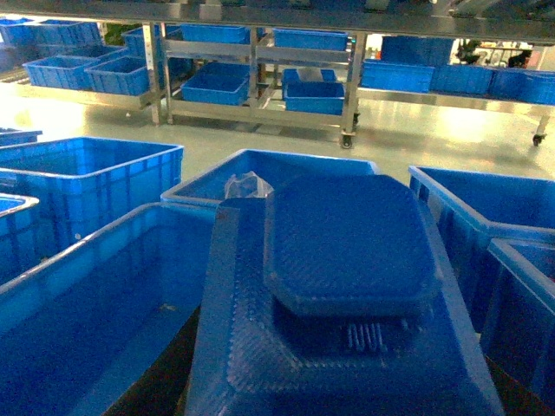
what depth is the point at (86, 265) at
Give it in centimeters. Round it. 34 centimeters.
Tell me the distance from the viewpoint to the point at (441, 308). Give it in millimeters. 65 millimeters.
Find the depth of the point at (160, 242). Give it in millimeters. 476 millimeters.
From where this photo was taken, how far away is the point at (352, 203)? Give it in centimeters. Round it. 7 centimeters.
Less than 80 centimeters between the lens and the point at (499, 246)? Yes.
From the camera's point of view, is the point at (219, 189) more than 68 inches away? No.
